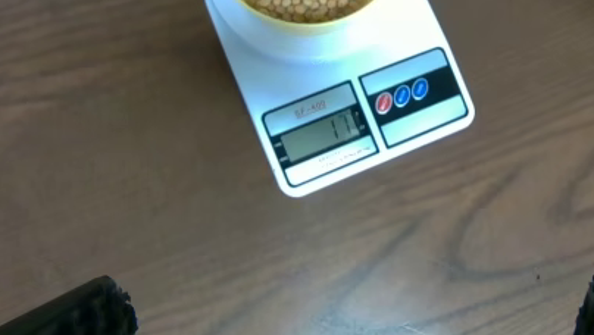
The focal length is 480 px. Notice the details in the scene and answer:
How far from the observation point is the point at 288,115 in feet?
1.086

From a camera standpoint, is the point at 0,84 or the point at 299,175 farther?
the point at 0,84

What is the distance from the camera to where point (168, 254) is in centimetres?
34.1

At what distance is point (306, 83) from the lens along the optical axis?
0.332m

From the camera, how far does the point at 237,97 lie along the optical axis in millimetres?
356

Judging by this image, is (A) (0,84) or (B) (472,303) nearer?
(B) (472,303)

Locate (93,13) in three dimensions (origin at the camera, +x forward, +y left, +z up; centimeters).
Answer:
(36.7, 14.8, 11.3)

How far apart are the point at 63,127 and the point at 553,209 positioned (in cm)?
35.9

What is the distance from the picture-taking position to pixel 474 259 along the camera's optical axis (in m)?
0.335

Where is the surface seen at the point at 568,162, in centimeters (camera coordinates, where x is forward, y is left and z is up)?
(34.3, -20.8, 0.3)

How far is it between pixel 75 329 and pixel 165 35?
30.8cm

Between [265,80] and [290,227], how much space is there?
0.340 ft

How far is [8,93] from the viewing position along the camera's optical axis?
1.178 ft

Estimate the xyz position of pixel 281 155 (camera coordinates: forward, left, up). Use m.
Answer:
(0.330, 0.009, 0.009)

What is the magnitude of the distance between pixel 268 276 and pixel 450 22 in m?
0.237

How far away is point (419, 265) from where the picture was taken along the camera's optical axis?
33.6cm

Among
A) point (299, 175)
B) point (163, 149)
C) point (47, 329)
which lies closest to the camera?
point (47, 329)

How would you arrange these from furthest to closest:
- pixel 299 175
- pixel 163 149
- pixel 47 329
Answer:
pixel 163 149 → pixel 299 175 → pixel 47 329

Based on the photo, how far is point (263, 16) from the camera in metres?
0.277

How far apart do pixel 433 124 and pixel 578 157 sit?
0.122 meters

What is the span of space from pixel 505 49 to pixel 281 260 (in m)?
0.236

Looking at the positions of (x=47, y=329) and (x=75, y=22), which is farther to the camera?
(x=75, y=22)

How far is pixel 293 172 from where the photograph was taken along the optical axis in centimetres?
33.0
